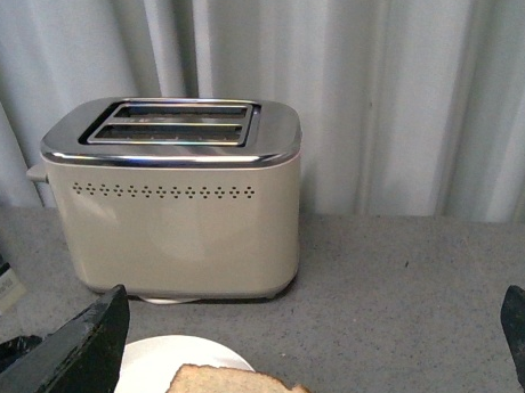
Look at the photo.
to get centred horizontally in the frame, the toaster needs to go right.
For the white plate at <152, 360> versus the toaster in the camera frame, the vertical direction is down.
